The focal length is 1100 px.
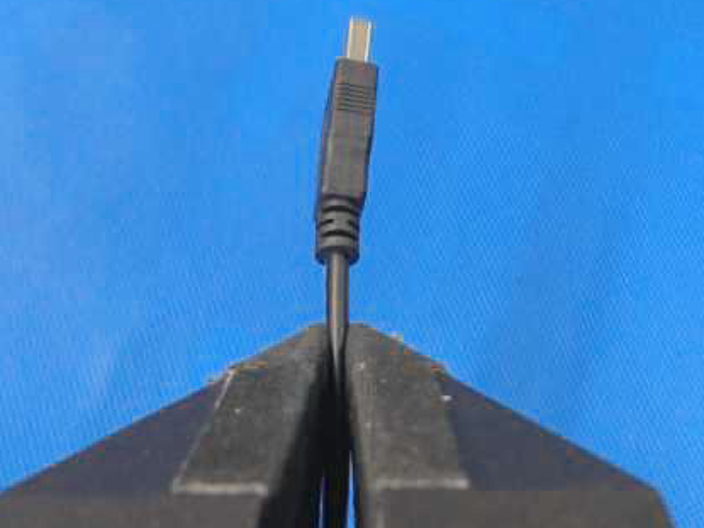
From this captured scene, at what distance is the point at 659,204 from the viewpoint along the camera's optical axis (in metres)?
0.278

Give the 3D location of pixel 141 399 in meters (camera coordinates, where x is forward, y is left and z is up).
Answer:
(0.238, 0.046, -0.029)

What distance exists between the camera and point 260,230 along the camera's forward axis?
262mm

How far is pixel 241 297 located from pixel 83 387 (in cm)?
4.1

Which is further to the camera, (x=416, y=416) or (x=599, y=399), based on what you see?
(x=599, y=399)

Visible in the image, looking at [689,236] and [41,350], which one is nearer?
[41,350]

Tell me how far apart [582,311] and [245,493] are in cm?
18.0

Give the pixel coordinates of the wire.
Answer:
(348, 148)

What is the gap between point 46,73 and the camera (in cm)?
27.7

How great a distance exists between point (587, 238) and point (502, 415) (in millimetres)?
165

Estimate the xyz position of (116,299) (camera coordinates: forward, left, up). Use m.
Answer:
(0.249, 0.053, -0.008)

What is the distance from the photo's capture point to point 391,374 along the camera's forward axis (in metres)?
0.124

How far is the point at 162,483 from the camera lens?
0.308 feet

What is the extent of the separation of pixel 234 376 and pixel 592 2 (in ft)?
0.718

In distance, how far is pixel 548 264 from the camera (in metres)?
0.266

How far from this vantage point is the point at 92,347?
0.796 ft

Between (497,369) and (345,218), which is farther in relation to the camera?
(497,369)

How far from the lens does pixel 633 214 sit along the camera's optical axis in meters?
0.276
